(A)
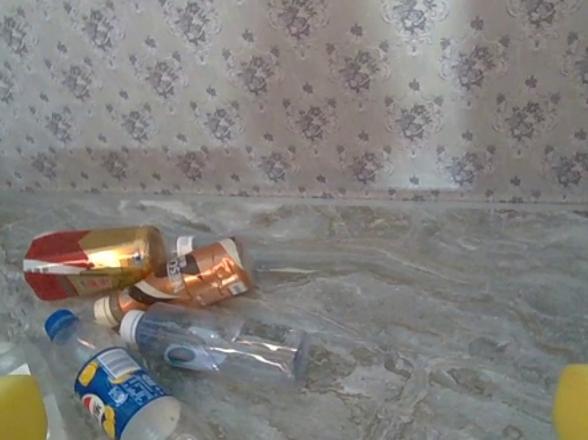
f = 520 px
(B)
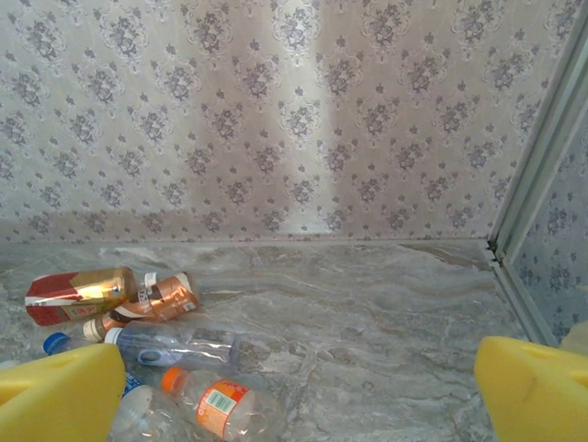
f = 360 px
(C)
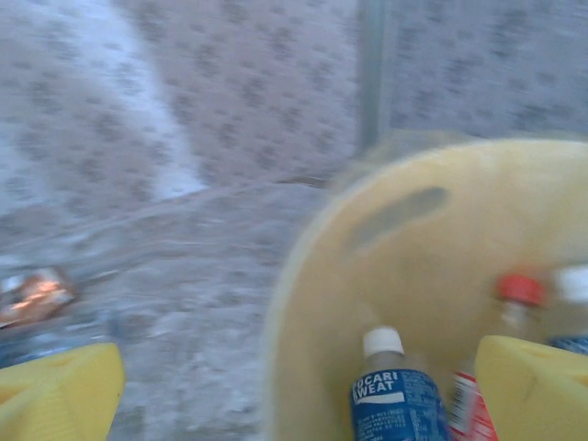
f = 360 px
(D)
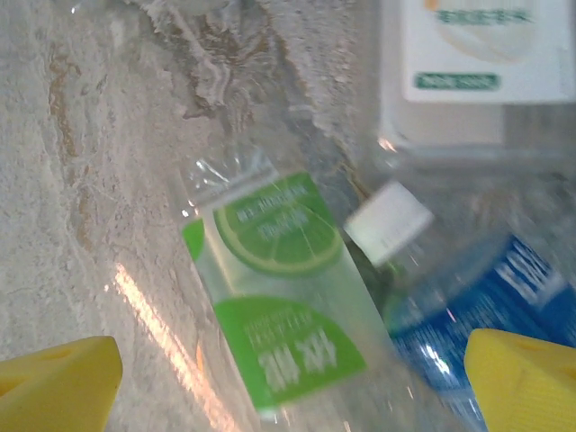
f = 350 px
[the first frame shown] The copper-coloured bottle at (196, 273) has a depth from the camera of 51.6 cm.
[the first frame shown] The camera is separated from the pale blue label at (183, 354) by 48.5 cm.
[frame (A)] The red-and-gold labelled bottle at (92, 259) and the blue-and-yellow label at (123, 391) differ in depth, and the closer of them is the blue-and-yellow label.
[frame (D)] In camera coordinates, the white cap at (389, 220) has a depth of 13.2 cm.
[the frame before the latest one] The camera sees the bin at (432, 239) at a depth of 26.1 cm.
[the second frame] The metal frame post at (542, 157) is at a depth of 54.4 cm.
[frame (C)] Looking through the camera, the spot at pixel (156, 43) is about 49.0 cm away.
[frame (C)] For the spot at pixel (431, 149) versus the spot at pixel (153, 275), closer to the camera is the spot at pixel (431, 149).
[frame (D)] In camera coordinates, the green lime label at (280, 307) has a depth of 12.1 cm.
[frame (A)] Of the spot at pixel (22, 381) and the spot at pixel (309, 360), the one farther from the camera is the spot at pixel (309, 360).
